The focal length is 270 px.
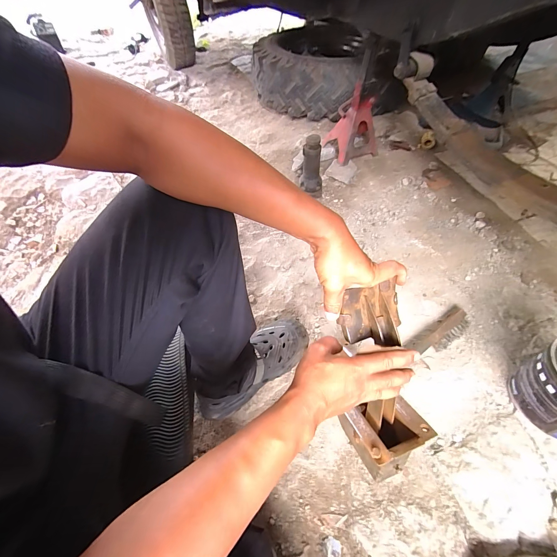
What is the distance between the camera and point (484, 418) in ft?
1.793

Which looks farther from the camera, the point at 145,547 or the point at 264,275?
the point at 264,275

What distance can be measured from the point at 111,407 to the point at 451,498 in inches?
23.00

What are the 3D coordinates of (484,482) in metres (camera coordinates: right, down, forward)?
(0.366, 0.361, 0.476)

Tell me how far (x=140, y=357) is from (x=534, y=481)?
26.93 inches

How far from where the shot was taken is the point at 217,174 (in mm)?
261

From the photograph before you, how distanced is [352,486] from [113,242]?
571 millimetres

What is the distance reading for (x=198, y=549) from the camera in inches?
7.79

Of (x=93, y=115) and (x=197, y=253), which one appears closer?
(x=93, y=115)

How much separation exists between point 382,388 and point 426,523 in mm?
322

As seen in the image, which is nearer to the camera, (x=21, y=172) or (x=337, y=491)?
(x=337, y=491)

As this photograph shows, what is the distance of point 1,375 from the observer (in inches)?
7.44

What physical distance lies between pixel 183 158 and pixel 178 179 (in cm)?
2.2

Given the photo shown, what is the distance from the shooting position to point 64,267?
0.309 m

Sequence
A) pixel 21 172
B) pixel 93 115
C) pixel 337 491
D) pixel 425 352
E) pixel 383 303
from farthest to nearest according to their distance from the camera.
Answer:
pixel 21 172, pixel 425 352, pixel 337 491, pixel 383 303, pixel 93 115

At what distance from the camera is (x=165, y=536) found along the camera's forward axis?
0.644 ft

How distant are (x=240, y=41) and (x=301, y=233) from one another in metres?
2.249

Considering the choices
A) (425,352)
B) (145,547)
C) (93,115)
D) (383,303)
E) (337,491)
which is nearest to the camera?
(145,547)

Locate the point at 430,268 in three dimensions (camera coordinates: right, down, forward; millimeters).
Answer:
(429, -28, 757)

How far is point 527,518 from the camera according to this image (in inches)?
17.67

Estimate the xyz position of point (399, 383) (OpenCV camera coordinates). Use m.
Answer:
(0.156, 0.136, 0.347)

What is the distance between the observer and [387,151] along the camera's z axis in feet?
3.469

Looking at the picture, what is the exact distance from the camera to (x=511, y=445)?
50.3 centimetres
